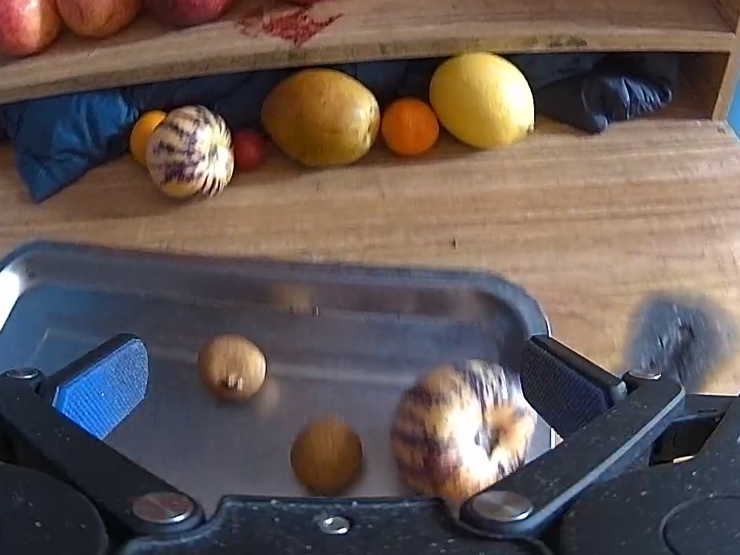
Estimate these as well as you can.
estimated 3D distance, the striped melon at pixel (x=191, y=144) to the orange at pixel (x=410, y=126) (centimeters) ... 12.3
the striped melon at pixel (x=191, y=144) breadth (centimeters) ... 4.9
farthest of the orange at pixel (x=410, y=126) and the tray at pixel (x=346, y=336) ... orange
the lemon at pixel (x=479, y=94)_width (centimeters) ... 6.0
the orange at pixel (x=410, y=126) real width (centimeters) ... 3.3
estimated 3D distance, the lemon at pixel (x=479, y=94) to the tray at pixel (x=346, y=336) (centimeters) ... 15.2
